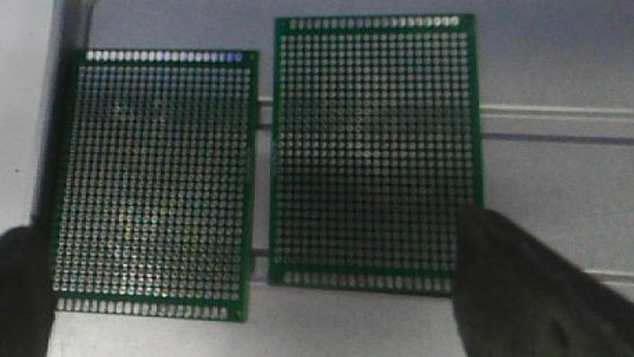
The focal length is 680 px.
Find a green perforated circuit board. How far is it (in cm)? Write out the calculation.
Position in the image: (377, 119)
Opposite edges: (374, 290), (380, 17)
Size in pixels = √((380 - 374)² + (290 - 17)²) = 273 px
Real size ≈ 8.0 cm
Distance from the camera = focal length × real size / size in pixels = 680 × 8.0 / 273 = 19.9 cm
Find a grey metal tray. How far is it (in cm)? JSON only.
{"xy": [580, 25], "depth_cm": 20.0}
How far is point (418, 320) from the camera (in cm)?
18.5
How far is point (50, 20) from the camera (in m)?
0.228
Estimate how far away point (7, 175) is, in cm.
21.6
